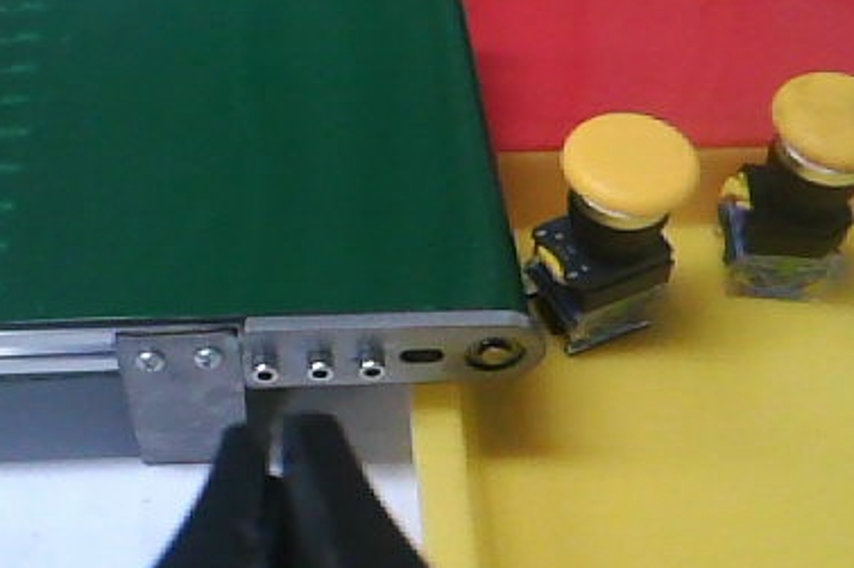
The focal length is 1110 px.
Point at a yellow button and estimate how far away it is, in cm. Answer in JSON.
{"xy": [628, 161], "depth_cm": 31.6}
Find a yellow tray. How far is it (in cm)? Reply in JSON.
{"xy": [728, 521], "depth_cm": 32.5}
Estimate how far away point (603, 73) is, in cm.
45.1
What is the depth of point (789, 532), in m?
0.323
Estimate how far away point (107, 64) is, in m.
0.358
